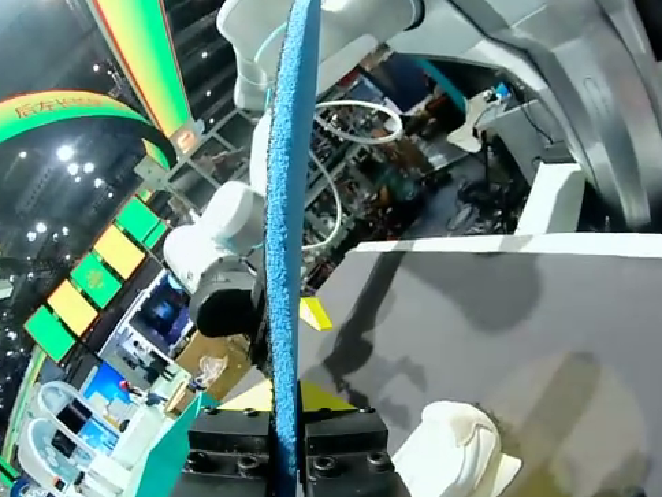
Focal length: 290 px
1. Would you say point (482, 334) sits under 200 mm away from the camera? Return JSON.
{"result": false}
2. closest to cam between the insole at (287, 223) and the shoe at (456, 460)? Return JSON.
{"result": "insole"}
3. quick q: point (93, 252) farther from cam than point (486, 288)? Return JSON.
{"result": true}
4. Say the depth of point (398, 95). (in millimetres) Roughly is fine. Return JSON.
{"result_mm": 4590}
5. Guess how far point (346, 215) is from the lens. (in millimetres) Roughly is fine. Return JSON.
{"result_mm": 2651}
